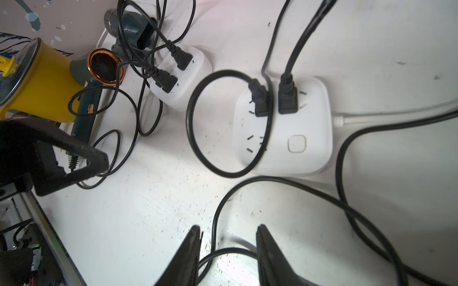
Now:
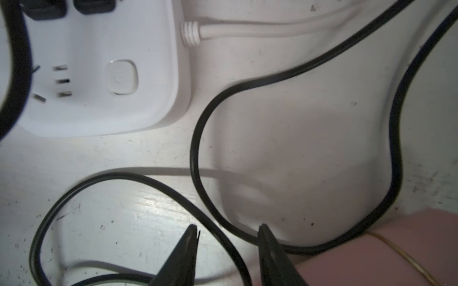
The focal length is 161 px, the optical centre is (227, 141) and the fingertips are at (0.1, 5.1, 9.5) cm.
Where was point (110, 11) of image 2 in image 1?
[294, 113]
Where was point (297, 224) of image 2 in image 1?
out of view
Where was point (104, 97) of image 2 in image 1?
[286, 153]
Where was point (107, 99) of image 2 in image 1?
[288, 154]
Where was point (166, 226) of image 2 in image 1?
[302, 225]
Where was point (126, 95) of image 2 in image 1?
[299, 152]
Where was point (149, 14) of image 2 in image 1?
[317, 112]
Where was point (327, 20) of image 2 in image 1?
out of view
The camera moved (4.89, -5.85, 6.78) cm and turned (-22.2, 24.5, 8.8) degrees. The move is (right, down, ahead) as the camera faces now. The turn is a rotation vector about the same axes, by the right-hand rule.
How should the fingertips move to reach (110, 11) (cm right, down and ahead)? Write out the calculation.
In image 1: (294, 113)
Lens distortion: small
Without the rotation = (294, 113) rotated by (22.2, -24.5, -8.8) degrees = (215, 39)
Disparity in x = 215 - 110 = 105 px
Pixels from centre = 215 - 227 = -12 px
Depth = (focal length * move right - pixels from centre * move ahead) / disparity = (161 * 4.89 - (-12) * 6.78) / 105 = (787.29 - (-81.36)) / 105 = 868.65 / 105 = 8.3 cm
Right of the camera ≈ -6.1 cm
Down from the camera ≈ -6.2 cm
From the fingertips = (right, down, depth) - fingertips = (-6.1, -6.2, 8.3) - (0.1, 5.1, 9.5) = (-6.2, -11.3, -1.2) cm
If I closed now, would that point be between the fingertips? no
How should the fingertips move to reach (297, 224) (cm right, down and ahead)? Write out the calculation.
In image 1: out of view, so can't triangulate
Depth by eye ≈ 11.9 cm
Right of the camera ≈ 5.2 cm
Down from the camera ≈ 5.8 cm
From the fingertips = (right, down, depth) - fingertips = (5.2, 5.8, 11.9) - (0.1, 5.1, 9.5) = (5.1, 0.7, 2.4) cm
If I closed now, would that point be between the fingertips? no
